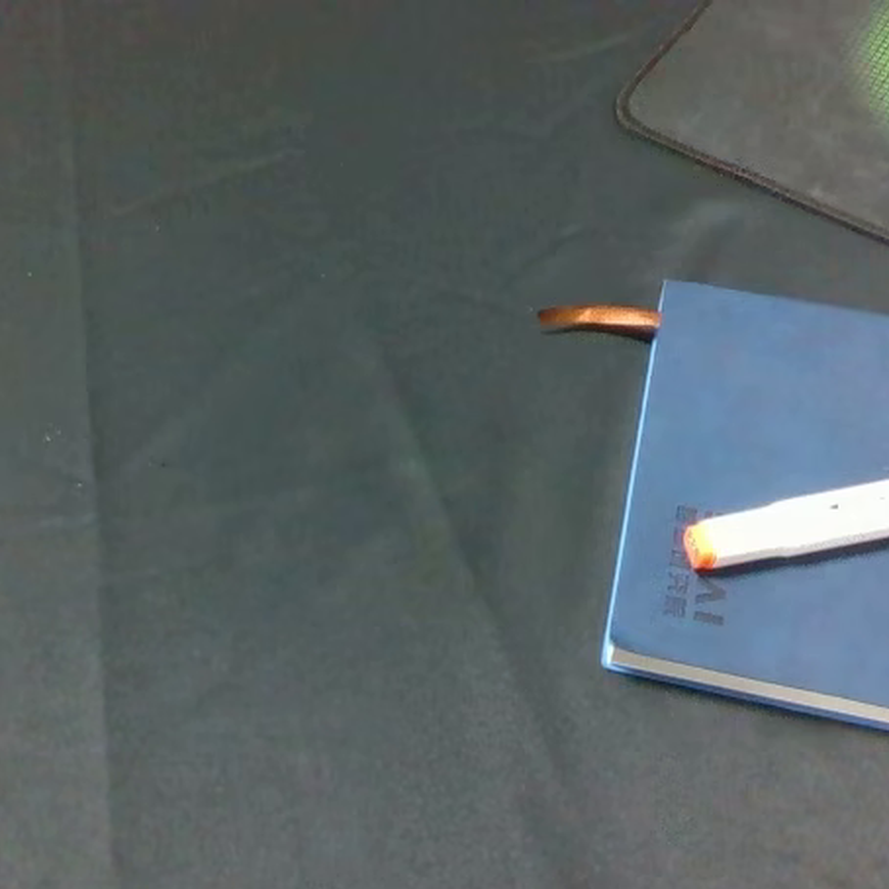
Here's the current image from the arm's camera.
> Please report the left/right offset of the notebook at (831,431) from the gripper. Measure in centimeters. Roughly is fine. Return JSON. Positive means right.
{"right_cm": 14}
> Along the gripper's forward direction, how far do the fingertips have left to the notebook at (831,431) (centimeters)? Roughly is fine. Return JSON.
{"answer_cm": 27}
